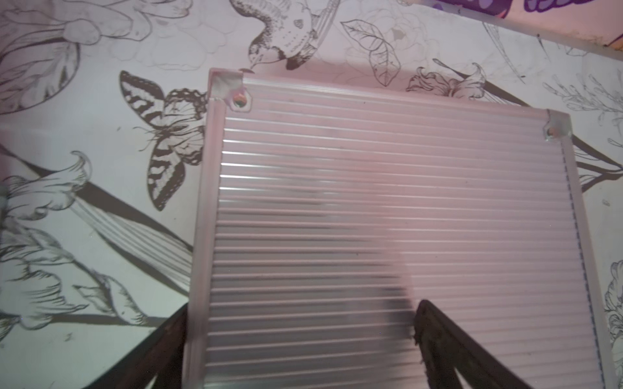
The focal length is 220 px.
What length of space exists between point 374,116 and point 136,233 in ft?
0.529

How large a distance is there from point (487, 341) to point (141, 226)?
20.1cm

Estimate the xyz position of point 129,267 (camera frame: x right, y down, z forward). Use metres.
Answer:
(-0.112, 0.045, 0.138)

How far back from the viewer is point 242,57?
0.175 m

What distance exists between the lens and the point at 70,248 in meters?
0.135

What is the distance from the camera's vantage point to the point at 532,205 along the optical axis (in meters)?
0.116

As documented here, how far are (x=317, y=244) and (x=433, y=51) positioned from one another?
0.216 meters

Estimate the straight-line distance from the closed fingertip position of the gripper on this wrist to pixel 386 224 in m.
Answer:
0.052

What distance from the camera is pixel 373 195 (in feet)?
0.342

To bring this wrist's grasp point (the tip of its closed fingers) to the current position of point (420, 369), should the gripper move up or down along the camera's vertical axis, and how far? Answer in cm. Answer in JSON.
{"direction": "down", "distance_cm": 2.1}

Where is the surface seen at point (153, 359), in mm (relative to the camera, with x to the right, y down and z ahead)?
(-49, 50, 70)

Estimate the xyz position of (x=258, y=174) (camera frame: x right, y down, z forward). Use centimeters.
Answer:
(-2.1, -0.7, 9.8)

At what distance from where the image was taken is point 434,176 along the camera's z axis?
11.1cm

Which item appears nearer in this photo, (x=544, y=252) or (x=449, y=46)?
(x=544, y=252)

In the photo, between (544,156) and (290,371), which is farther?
(544,156)

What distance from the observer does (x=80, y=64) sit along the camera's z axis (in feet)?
0.506

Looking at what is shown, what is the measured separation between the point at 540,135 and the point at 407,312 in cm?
12.3

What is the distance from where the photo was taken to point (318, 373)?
3.49 inches

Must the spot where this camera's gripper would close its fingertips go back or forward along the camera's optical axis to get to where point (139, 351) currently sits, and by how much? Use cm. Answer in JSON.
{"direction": "back", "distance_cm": 2.7}

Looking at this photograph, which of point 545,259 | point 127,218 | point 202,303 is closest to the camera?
point 202,303

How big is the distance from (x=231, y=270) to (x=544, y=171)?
17.1 centimetres

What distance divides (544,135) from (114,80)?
27.9 centimetres

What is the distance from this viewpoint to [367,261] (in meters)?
0.098

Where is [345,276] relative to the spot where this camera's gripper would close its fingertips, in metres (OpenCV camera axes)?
(0.017, -0.016, 0.001)

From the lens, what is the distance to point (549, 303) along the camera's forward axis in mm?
109

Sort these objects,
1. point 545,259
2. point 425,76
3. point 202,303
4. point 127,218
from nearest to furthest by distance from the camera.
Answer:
point 202,303 → point 545,259 → point 127,218 → point 425,76

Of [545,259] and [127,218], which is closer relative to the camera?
[545,259]
